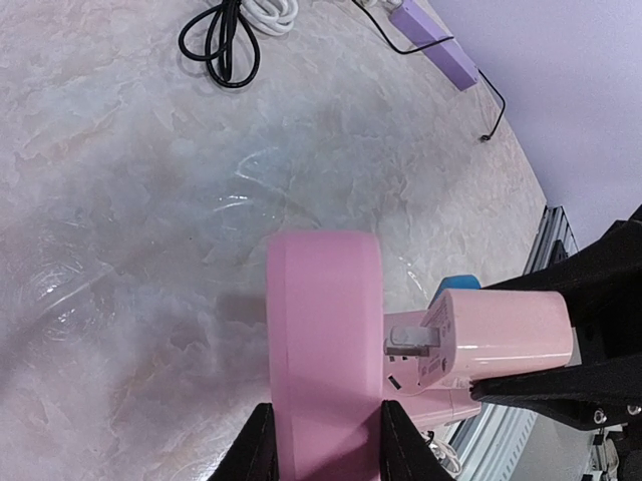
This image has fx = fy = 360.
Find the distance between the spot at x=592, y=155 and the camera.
The depth is 52.4 centimetres.
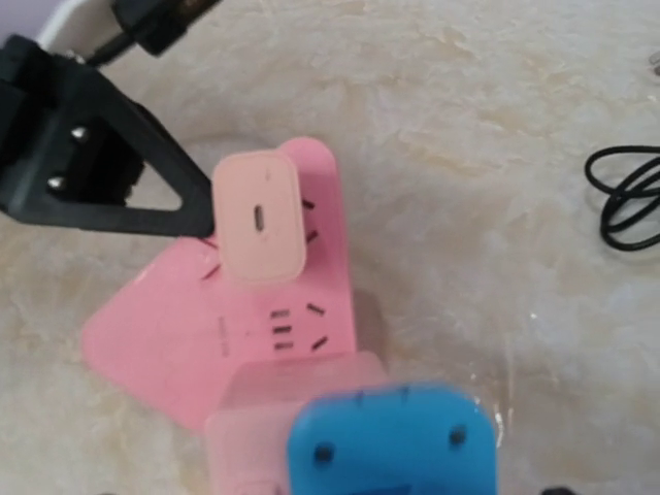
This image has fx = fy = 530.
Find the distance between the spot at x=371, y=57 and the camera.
The depth is 41.6 centimetres.
